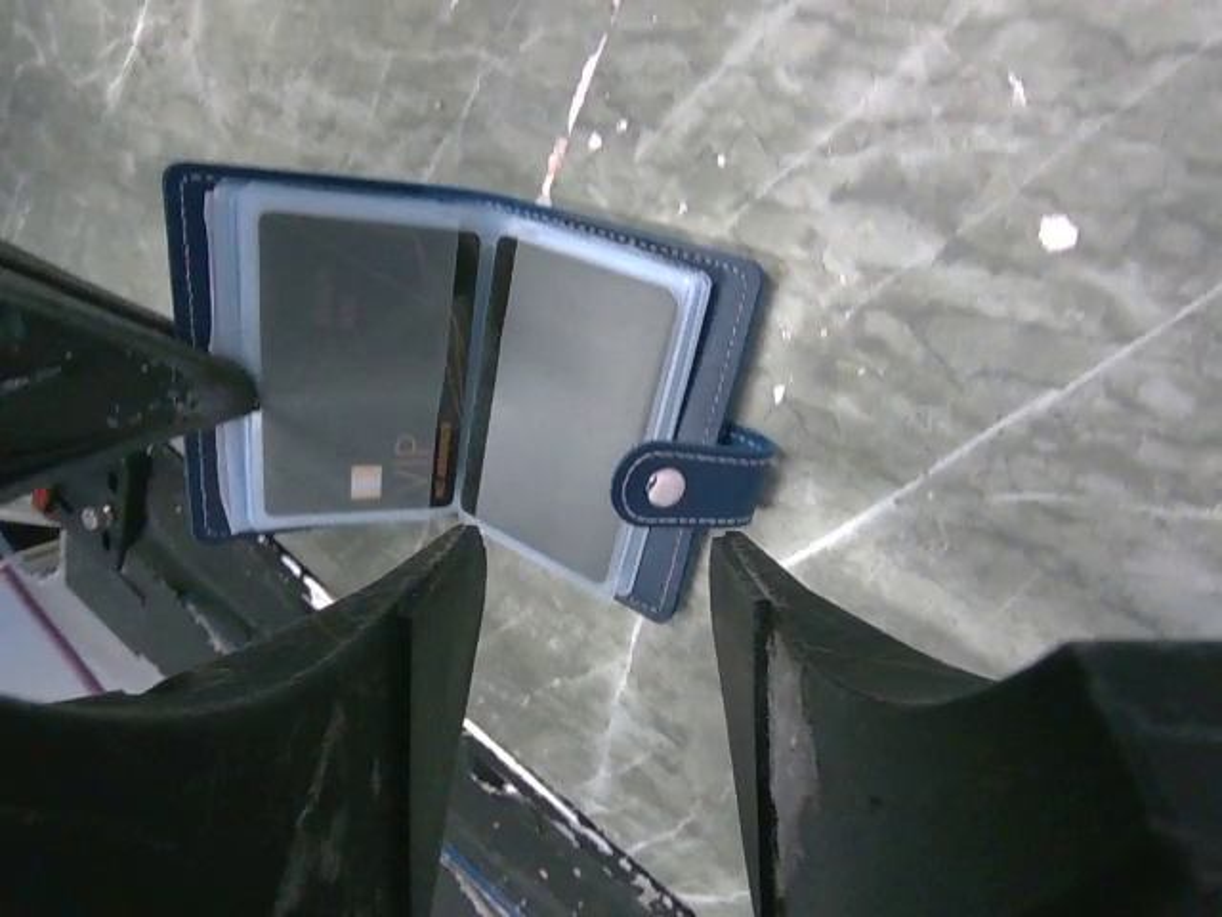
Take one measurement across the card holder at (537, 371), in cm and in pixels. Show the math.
Real size: about 14.8 cm
Edge pixels: (183, 338), (765, 441)
Apparent size = sqrt((765 - 183)^2 + (441 - 338)^2) = 591 px
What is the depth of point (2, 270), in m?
0.155
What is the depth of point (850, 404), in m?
0.181
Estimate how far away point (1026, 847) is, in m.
0.035
